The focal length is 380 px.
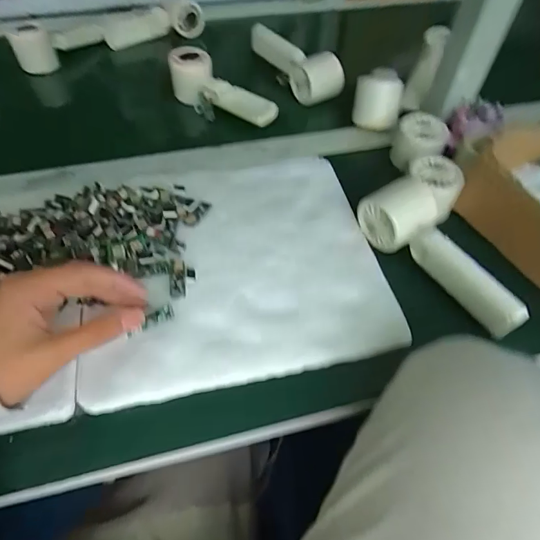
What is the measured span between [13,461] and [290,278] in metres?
0.25

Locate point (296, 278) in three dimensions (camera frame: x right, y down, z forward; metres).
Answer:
(0.024, 0.007, 0.359)

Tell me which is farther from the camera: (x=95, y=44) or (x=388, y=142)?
(x=95, y=44)

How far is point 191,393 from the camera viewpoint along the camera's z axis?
30.2cm

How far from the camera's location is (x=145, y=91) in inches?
28.65

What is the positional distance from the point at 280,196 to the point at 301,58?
259 millimetres

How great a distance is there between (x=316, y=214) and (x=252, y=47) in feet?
1.13

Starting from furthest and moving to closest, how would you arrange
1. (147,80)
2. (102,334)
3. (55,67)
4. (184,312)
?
1. (147,80)
2. (55,67)
3. (184,312)
4. (102,334)

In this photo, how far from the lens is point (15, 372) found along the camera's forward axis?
0.23m

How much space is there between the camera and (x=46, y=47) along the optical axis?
0.56 m

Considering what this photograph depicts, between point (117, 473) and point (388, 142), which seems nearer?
point (117, 473)

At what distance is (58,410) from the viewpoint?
0.929ft

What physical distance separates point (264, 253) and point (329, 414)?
0.16m

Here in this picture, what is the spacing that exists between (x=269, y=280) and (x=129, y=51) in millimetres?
544

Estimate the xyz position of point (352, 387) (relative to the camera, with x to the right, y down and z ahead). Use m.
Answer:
(0.065, 0.092, 0.306)

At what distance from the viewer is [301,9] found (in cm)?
75.6

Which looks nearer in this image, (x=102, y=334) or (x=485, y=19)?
(x=102, y=334)

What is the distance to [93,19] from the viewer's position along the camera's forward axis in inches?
26.25

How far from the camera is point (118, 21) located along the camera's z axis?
658mm

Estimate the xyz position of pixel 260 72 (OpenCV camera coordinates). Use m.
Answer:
(-0.016, -0.318, 0.609)

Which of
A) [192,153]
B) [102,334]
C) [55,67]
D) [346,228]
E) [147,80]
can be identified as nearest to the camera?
[102,334]

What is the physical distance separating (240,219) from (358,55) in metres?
0.65

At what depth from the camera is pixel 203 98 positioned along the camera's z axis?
49.0 cm
